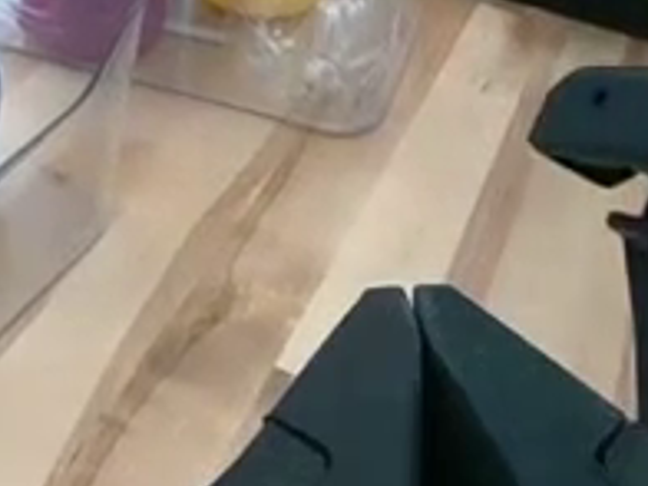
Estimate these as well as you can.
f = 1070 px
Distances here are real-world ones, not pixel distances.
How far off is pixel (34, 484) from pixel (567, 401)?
The distance is about 29.9 cm.
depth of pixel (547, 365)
Roughly 8.7 cm.
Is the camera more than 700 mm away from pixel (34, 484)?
No.
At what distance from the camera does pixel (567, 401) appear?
Approximately 8.0 cm.
